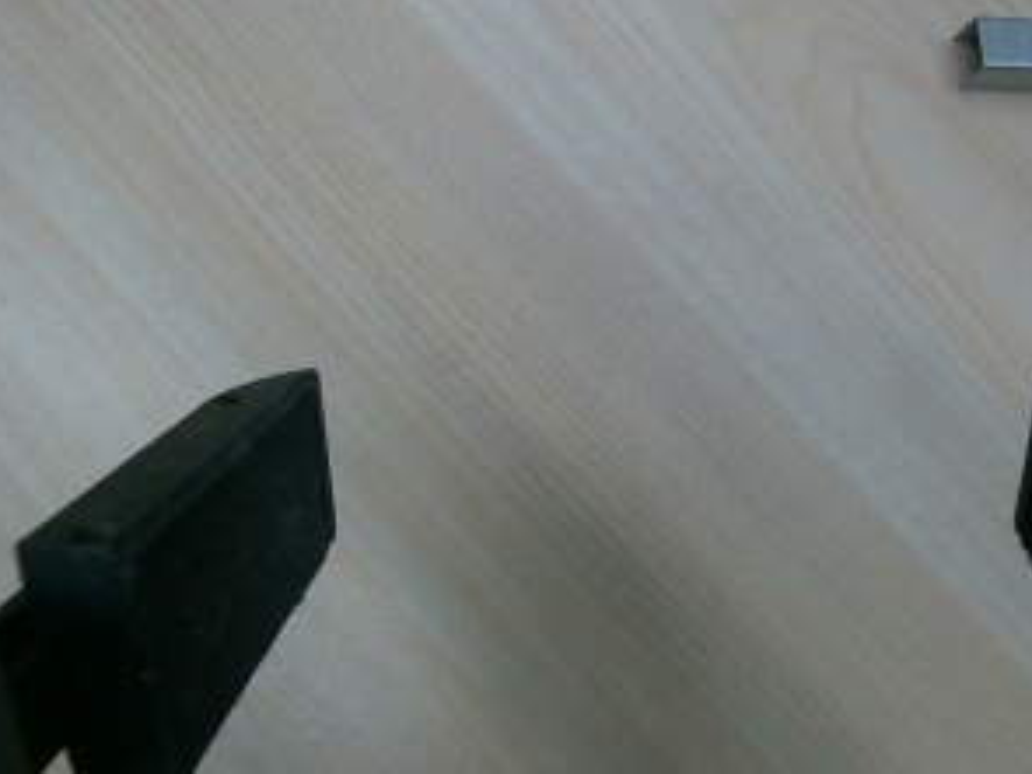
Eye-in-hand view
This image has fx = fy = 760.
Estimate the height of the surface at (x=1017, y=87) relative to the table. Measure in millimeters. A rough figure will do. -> about 0 millimeters
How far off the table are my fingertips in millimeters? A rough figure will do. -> about 40 millimeters
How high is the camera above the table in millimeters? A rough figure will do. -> about 150 millimeters
